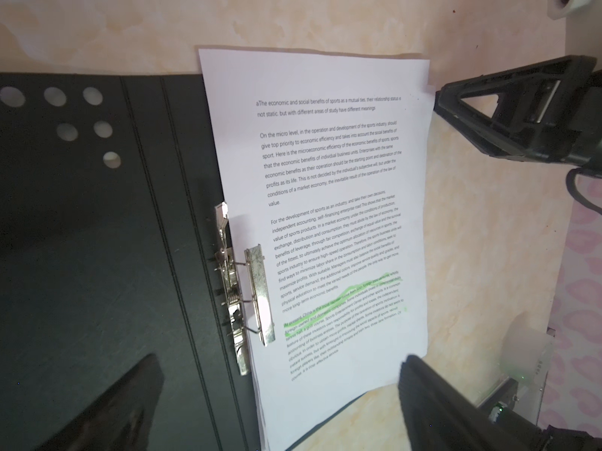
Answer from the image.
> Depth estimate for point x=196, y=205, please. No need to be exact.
Around 16 cm.
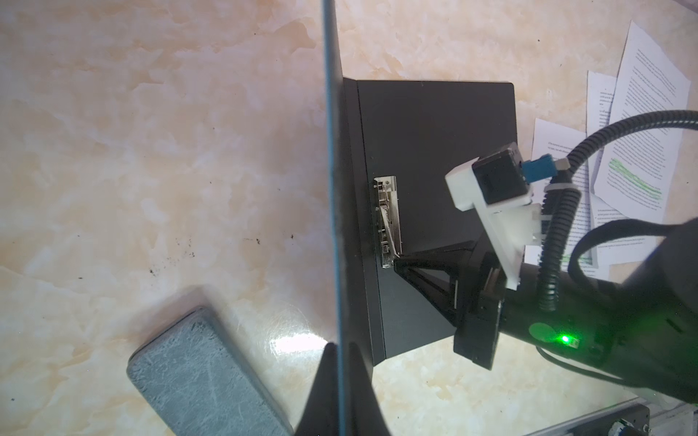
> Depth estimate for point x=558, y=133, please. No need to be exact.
Around 38 cm.
